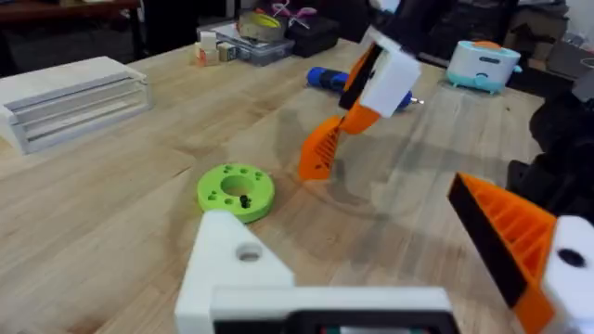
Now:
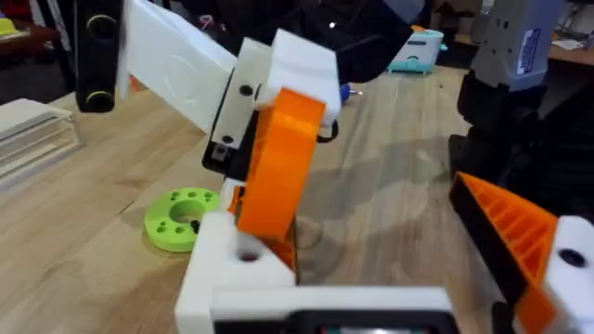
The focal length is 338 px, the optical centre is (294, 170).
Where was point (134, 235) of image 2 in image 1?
[185, 198]
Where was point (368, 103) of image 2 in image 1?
[427, 113]
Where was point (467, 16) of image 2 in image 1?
[546, 41]
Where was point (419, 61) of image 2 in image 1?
[489, 80]
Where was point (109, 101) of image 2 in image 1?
moved
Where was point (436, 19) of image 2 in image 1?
[511, 39]
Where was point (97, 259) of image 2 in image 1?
[150, 213]
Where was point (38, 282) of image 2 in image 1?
[97, 223]
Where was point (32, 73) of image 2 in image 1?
[106, 38]
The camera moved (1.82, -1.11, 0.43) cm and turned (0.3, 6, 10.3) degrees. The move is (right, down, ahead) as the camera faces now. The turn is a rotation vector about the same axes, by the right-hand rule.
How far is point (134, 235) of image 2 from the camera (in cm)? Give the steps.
Match in image 1: (185, 198)
Lens distortion: small
With the camera's turn undone = (185, 198) rotated by (-0.3, -6, -10.3) degrees = (152, 224)
Parallax in x = 152 - 134 = 18 px
Pixels from centre = 152 - 294 = -142 px
Depth = (focal length * move right - pixels from centre * move ahead) / parallax = (338 * 1.82 - (-142) * 0.43) / 18 = (615.16 - (-61.06)) / 18 = 676.22 / 18 = 37.6 cm
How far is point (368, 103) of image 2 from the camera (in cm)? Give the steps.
Match in image 1: (427, 113)
Lens distortion: small
With the camera's turn undone = (427, 113) rotated by (-0.3, -6, -10.3) degrees = (376, 98)
Parallax in x = 376 - 368 = 8 px, too small to triangulate
Estimated depth ≈ 67.7 cm
